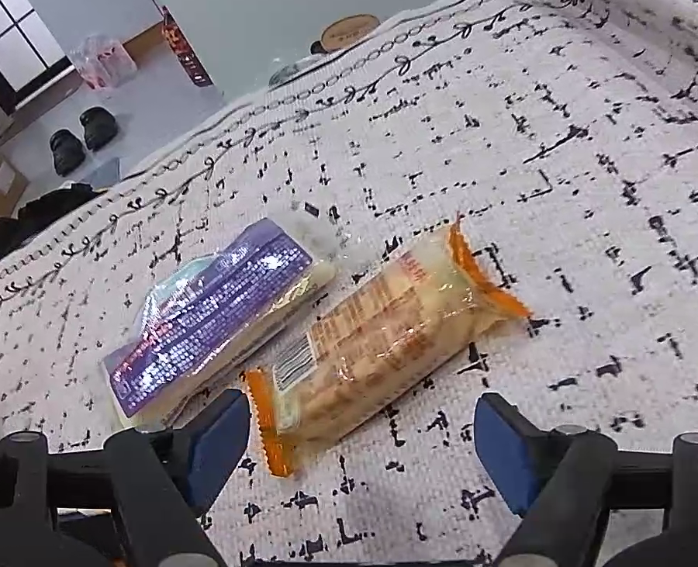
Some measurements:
[request] Which object, the surface at column 396, row 535 or the surface at column 569, row 214, has more distance to the camera?
[reply] I think the surface at column 569, row 214.
[request] Out of the surface at column 627, row 343 and the surface at column 584, row 183, which is closer in?
[reply] It looks like the surface at column 627, row 343 is nearer.
[request] Please tell me the depth of the surface at column 628, row 205 as seen from the camera.
[reply] Looks like 20.1 centimeters.
[request] Roughly how far is the surface at column 625, row 341 from the surface at column 569, row 214 in the actual scene?
[reply] That's roughly 6.3 centimeters.
[request] camera distance: the surface at column 394, row 77 less than the surface at column 625, row 341? (Y/N)
[reply] N
[request] Length of the straight line joining the surface at column 584, row 183 and the surface at column 396, row 535?
[reply] Roughly 15.2 centimeters in a straight line.
